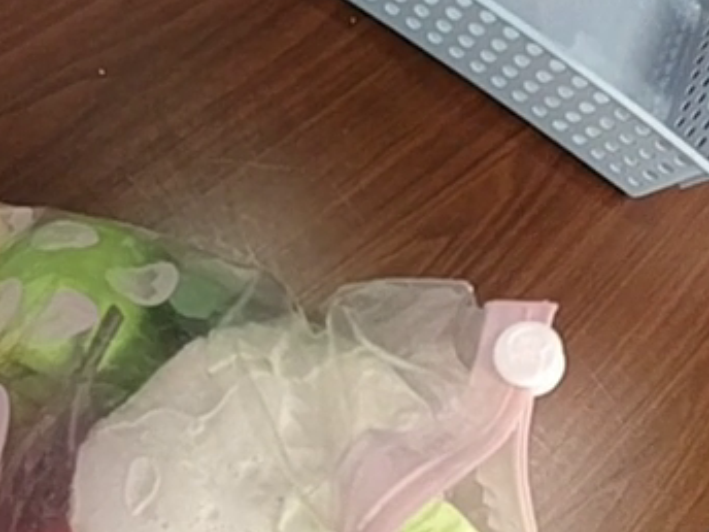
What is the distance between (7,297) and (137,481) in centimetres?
8.3

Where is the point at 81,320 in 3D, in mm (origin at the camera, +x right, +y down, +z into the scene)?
(-89, 19, 216)

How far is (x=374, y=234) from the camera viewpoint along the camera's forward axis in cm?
37.4

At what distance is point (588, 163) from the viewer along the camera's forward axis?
40.8 centimetres

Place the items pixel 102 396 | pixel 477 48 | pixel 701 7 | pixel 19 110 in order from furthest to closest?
pixel 701 7, pixel 477 48, pixel 19 110, pixel 102 396

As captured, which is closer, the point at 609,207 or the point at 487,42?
the point at 487,42

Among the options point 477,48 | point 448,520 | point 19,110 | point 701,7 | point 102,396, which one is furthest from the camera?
point 701,7

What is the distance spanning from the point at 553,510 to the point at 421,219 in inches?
7.28

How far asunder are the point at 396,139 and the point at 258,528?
255 mm

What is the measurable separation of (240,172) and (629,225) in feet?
0.80

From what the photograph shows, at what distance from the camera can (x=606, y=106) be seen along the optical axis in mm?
345

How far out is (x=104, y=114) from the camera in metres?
0.35

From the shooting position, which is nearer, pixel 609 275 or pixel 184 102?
pixel 184 102

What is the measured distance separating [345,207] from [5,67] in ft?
0.67

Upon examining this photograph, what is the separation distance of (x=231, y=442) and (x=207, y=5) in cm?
27.2

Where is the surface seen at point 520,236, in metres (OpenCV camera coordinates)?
(0.097, -0.017, 0.396)

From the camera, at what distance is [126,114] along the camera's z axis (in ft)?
1.15

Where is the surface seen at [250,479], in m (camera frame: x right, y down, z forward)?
(-0.029, 0.060, 0.188)

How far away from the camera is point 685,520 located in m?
0.40

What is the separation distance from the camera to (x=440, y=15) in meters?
0.35

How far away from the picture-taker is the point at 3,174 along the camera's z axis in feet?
1.08

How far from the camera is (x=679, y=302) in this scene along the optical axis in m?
0.42

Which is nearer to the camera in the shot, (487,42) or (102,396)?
(102,396)
